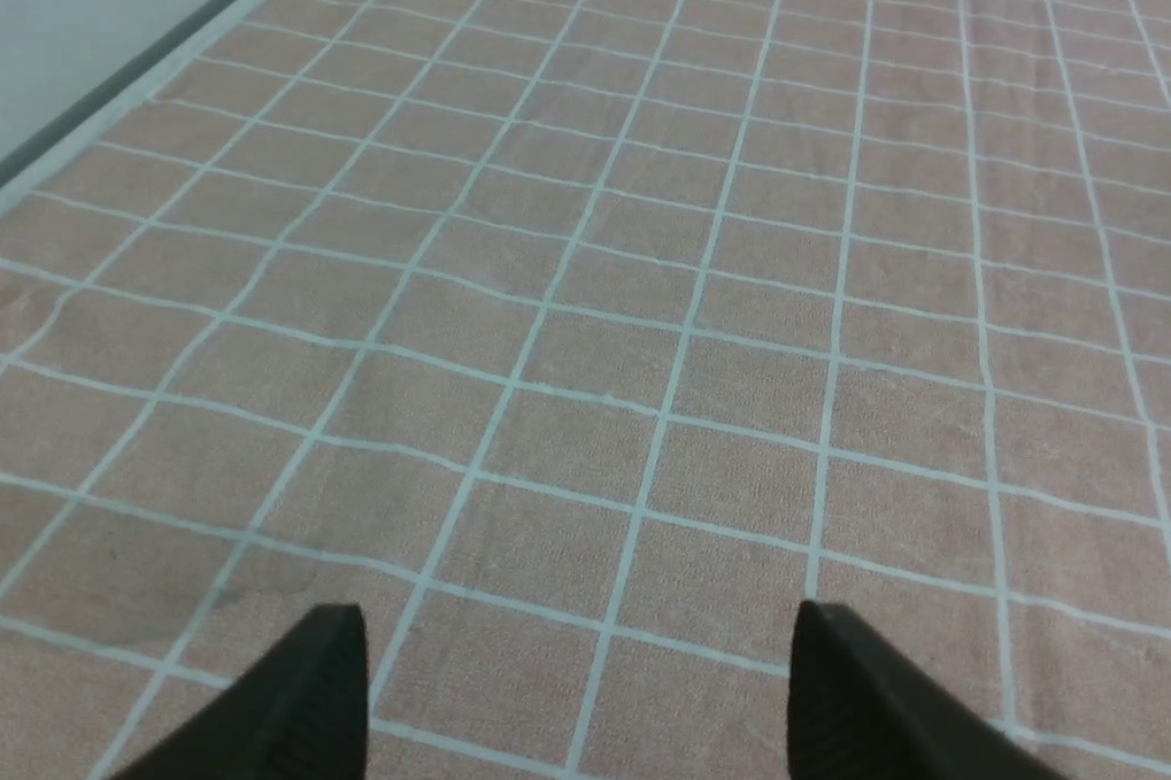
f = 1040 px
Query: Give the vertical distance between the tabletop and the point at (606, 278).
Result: Around 0.0 centimetres
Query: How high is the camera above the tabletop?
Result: Around 21.3 centimetres
